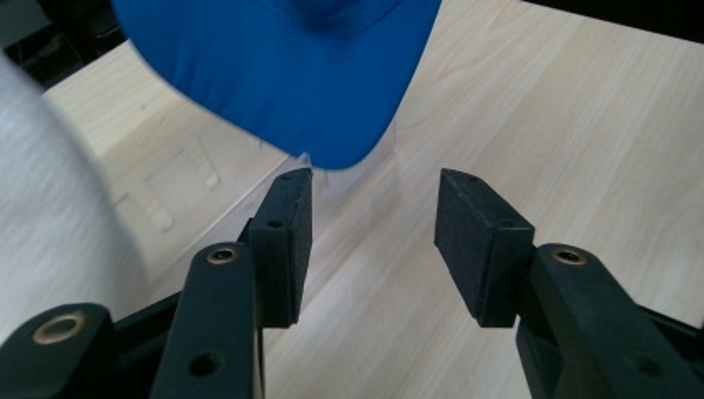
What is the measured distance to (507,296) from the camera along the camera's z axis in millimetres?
83

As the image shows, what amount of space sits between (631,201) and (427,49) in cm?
21.4

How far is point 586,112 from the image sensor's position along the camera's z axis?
27.7cm

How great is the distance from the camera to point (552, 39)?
0.332 metres

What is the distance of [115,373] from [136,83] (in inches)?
15.26

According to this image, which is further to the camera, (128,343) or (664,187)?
(664,187)

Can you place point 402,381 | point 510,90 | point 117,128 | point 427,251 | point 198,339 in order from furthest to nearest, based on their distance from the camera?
point 117,128, point 510,90, point 427,251, point 402,381, point 198,339

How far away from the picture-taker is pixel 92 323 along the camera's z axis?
0.059m

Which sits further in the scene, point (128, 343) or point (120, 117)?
point (120, 117)

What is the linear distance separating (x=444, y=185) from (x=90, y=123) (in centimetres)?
36.9

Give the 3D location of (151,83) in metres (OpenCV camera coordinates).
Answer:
(-0.205, -0.118, 0.366)

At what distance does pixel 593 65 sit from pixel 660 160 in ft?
0.348

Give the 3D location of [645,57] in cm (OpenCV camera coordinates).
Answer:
(24.9, -12.1, 30.4)

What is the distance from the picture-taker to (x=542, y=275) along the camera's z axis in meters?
0.072

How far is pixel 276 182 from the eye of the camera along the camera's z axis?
0.339 ft

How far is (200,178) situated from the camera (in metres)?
0.230

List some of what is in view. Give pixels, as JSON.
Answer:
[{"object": "blue brim", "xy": [291, 82]}]

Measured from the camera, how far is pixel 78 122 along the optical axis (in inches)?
13.64
